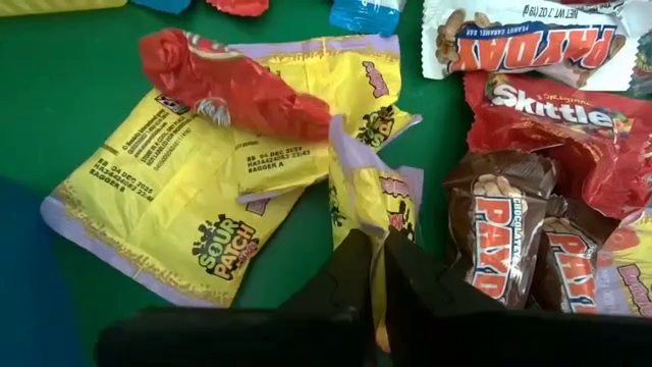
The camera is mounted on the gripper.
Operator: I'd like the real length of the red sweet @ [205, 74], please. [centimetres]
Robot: 8.4 cm.
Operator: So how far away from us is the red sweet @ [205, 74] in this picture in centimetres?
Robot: 12.4 cm.
